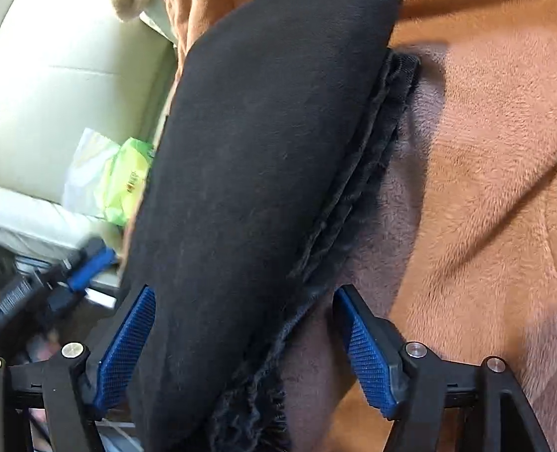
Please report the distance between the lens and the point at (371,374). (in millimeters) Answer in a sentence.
The range from the camera to the point at (371,374) is 76 millimeters.
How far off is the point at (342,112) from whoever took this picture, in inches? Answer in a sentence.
Seen from the camera, the point at (342,112) lies at a depth of 3.4 inches.
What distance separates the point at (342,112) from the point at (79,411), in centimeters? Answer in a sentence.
The actual distance between the point at (342,112) and the point at (79,411) is close to 10.0 centimeters.
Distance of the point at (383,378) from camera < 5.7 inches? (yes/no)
Yes
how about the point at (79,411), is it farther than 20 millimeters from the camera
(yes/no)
Yes
